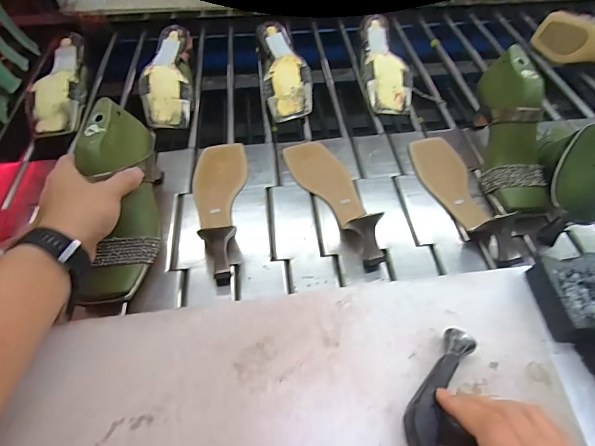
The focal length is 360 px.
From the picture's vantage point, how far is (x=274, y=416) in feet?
1.018

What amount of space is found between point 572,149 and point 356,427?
1.367 feet

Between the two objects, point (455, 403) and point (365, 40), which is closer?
point (455, 403)

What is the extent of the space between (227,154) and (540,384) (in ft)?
1.572

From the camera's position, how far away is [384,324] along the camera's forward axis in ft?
1.166

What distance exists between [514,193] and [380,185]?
0.180m

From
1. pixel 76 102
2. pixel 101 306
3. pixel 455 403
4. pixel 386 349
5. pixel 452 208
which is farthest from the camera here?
pixel 76 102

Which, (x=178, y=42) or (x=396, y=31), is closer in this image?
(x=178, y=42)

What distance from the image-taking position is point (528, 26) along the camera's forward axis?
0.856 metres

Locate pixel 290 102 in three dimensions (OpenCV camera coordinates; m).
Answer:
(-0.012, -0.204, 0.614)

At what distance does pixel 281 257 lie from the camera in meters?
0.464

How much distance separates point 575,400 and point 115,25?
0.988m

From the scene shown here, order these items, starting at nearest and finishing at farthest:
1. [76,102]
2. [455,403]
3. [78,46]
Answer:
[455,403] < [76,102] < [78,46]

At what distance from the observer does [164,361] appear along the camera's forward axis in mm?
334

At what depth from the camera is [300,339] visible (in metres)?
0.347

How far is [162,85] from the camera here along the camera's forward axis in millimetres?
599

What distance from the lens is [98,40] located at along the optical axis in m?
0.755

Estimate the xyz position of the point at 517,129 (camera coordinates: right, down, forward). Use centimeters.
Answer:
(30.0, -12.8, 49.4)

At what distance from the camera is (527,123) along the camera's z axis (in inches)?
19.27

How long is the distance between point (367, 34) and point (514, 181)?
1.287 ft

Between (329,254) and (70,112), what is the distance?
0.478m

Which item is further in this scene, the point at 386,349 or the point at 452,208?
the point at 452,208

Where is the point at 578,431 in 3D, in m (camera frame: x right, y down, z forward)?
(0.237, 0.176, 0.305)
